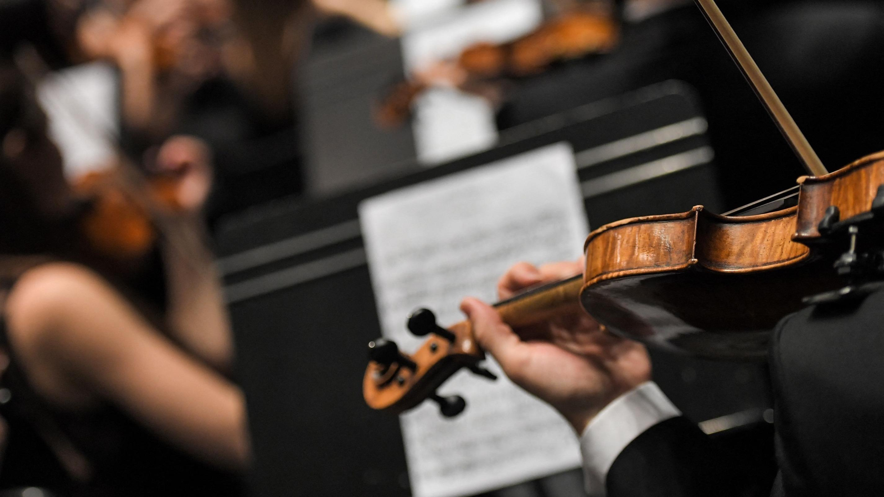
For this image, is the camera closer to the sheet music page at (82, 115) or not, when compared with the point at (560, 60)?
No.

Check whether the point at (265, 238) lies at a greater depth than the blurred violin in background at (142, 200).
No.

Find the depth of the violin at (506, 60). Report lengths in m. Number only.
1.885

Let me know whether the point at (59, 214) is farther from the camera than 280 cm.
No.

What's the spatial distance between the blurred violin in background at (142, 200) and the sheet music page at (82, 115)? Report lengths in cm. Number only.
25.5

